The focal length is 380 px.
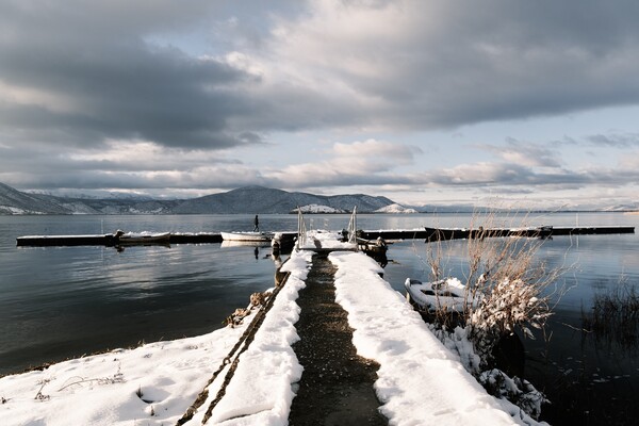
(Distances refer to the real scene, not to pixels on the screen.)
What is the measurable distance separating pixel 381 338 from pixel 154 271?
2576cm

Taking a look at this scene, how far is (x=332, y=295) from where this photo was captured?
10.3 meters

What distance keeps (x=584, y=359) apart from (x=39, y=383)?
45.1ft

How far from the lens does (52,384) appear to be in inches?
319

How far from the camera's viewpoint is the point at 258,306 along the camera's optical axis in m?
14.1

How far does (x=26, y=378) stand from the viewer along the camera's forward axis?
8781 mm

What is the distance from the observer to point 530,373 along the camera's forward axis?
9812 mm

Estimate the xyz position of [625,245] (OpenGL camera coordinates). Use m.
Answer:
(37.74, -4.00, -46.94)

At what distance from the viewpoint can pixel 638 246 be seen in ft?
149

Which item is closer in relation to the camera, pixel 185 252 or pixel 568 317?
pixel 568 317

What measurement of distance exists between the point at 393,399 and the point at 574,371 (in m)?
8.20

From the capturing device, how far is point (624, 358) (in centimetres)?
1077

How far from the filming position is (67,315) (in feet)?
53.1

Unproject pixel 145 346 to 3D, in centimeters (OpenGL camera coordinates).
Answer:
(-502, -386, -1098)

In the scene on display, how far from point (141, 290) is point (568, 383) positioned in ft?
66.5

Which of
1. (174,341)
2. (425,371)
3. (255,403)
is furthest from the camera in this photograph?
(174,341)

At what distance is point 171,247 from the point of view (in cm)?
4588

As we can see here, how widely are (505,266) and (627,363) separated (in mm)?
5794

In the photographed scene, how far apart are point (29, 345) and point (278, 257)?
2453cm

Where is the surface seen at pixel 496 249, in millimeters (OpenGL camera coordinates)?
(3973, -823, -8531)

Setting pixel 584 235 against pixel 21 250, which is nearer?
pixel 21 250

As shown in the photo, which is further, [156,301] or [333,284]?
[156,301]

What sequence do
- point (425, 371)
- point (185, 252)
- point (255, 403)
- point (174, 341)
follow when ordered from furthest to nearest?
1. point (185, 252)
2. point (174, 341)
3. point (425, 371)
4. point (255, 403)
